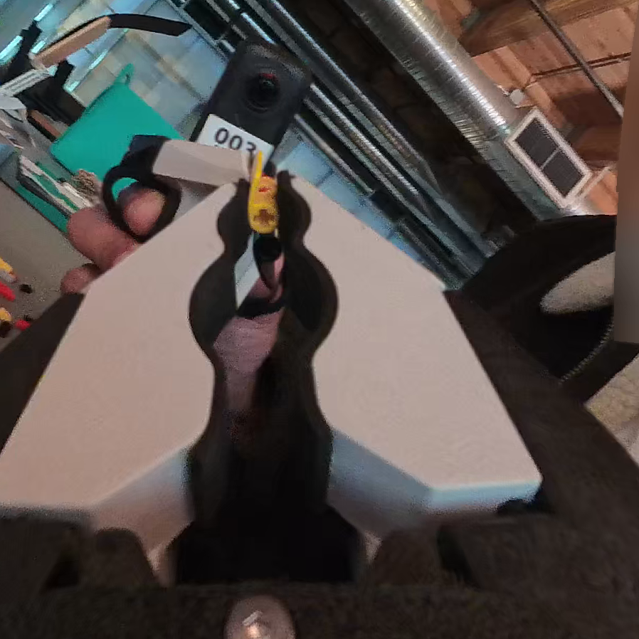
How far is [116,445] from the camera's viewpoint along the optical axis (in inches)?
2.80

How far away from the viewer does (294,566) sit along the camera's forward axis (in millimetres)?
364

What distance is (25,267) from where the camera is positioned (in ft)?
1.660

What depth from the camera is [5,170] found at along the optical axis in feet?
2.590

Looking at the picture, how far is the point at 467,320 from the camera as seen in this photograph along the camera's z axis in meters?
0.093
